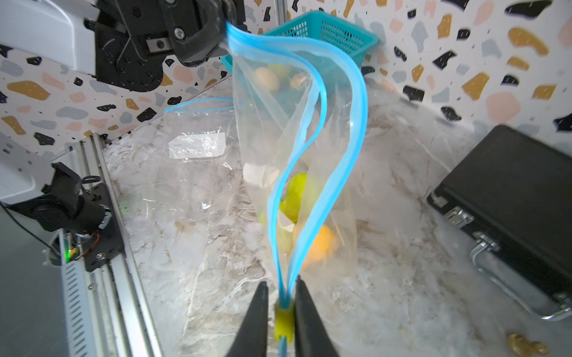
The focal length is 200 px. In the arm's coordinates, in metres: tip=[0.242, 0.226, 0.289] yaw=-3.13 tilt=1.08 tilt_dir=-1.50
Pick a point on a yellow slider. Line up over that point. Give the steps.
Yellow slider: pixel (282, 321)
Where the gripper would land: (283, 291)
Offset right in the picture ≈ 0.000 m
Offset up in the picture ≈ -0.011 m
Picture right, in the arm's axes = (cos(yaw), sin(yaw)) = (cos(-3.13), sin(-3.13)) = (-1.000, -0.012)
Picture up, in the arm's axes = (-sin(yaw), cos(yaw)) = (0.012, -1.000)
Move = offset right × picture right + offset up × picture up = 0.000 × (-1.000, -0.012) + (-0.011) × (0.012, -1.000) = (0.000, 0.011) m
Goal = tip + move = (0.242, 0.226) + (0.000, 0.011) = (0.242, 0.237) m
Distance to move = √(0.000² + 0.011²) = 0.011 m
Lined up already (within 0.02 m)? 0.011 < 0.02, so yes
